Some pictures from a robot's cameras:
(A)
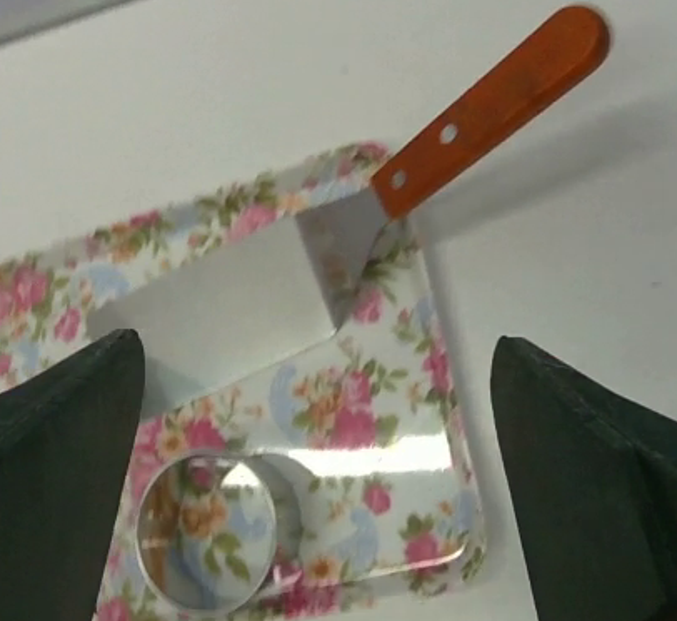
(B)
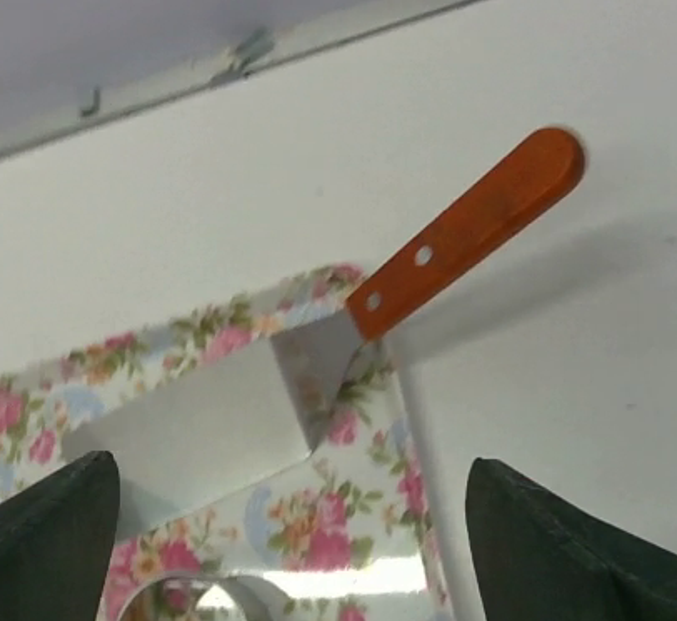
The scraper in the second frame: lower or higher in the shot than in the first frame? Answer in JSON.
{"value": "lower"}

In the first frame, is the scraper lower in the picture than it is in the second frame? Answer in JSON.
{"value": "no"}

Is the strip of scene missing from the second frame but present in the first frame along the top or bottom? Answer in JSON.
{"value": "bottom"}

